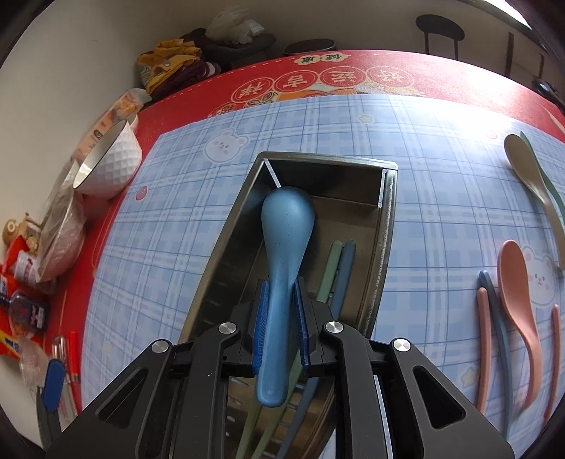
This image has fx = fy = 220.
the surface at (439, 292) vs the surface at (131, 94) farther: the surface at (131, 94)
measured depth of the surface at (384, 153): 16.9 cm
distance the surface at (131, 94) to the surface at (329, 346): 77.0 cm
sensor-to-surface at (329, 346) distance: 7.1 cm
distance from camera to the surface at (185, 164): 25.0 cm
sensor-to-surface at (213, 198) distance: 20.5 cm
